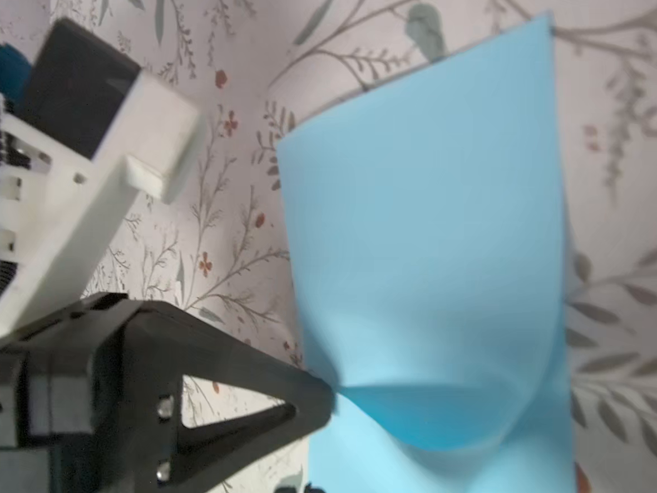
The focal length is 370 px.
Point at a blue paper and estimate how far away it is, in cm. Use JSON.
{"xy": [424, 186], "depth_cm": 12.2}
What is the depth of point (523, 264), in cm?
10.2
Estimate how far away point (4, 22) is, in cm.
50.6
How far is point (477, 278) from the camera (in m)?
0.111
